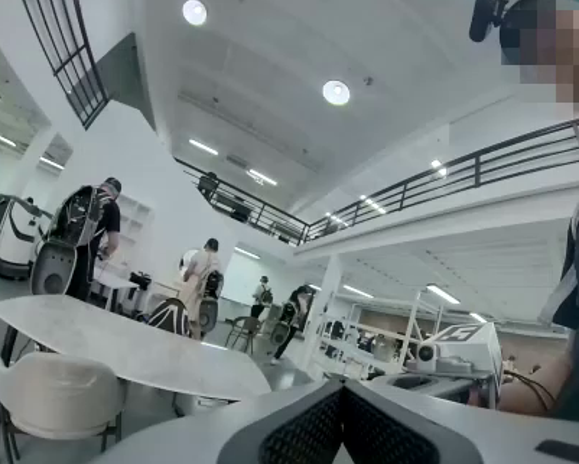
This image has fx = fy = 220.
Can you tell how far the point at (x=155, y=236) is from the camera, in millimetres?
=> Roughly 4007 millimetres
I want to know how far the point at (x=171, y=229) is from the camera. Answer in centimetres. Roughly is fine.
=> Roughly 416 centimetres
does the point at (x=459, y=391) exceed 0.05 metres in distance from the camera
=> Yes
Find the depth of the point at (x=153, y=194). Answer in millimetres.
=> Roughly 4057 millimetres
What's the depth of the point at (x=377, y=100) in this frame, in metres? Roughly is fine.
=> Roughly 4.05 metres
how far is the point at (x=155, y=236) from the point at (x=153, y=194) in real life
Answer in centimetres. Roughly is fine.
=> Roughly 78 centimetres
